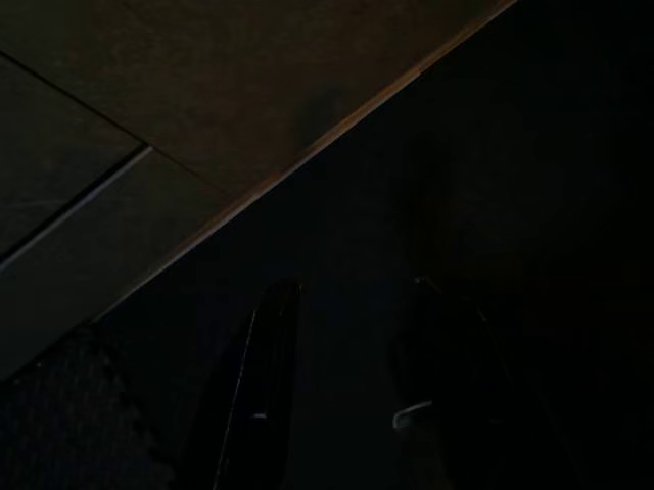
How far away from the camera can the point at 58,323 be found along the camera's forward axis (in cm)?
63.2

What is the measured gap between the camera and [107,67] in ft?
1.07

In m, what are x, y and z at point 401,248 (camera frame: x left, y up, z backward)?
(-0.121, -0.016, -0.707)

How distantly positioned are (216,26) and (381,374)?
0.55 meters

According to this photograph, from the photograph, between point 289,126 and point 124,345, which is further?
point 124,345

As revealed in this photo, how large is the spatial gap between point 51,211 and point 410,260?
508 mm

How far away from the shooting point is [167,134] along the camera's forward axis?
43.2 cm

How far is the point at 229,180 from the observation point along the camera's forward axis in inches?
23.57

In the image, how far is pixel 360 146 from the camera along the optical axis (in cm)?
74.3

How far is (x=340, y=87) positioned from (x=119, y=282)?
0.44 metres

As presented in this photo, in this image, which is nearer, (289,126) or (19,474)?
(289,126)

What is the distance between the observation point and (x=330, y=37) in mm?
463

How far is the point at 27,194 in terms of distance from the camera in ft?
1.26

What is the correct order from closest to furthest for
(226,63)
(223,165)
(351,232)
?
(226,63), (223,165), (351,232)

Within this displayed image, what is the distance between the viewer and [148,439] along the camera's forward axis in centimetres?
72.7

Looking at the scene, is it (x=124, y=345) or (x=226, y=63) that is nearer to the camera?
(x=226, y=63)

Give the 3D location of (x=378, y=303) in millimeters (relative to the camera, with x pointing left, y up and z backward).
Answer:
(-82, -109, -699)

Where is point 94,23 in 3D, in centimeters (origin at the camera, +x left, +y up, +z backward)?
(16.5, 15.1, -29.2)

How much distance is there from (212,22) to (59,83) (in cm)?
12.9

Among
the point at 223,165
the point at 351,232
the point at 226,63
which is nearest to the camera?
the point at 226,63

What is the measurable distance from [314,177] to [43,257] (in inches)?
16.84

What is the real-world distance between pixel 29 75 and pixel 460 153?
60.8 cm

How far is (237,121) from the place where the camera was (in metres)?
0.49
